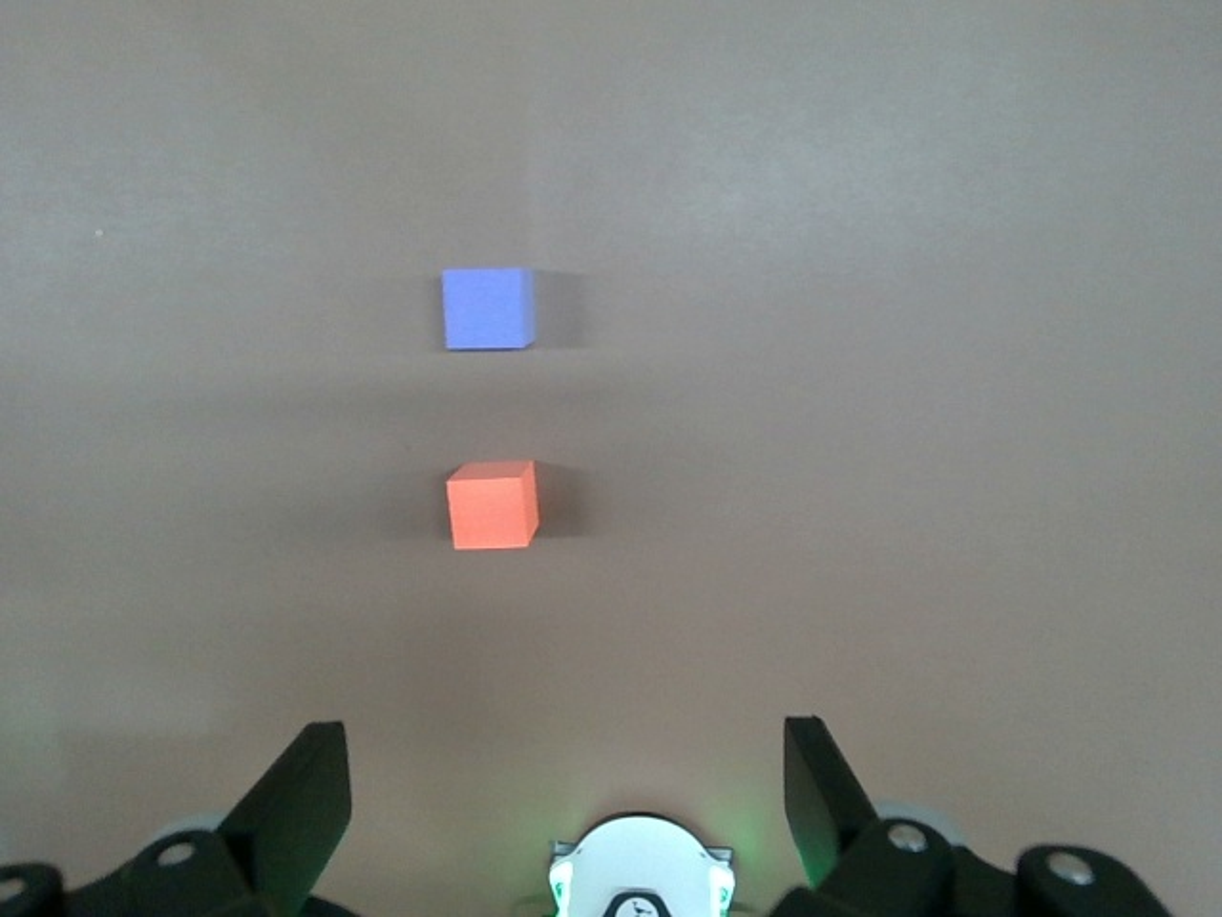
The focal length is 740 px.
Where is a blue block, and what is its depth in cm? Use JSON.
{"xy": [489, 300], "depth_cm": 56.3}
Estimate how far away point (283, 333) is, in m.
0.64
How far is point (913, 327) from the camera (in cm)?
60.7
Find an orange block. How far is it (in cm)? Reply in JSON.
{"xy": [493, 495], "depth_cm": 60.2}
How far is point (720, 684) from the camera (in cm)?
70.3
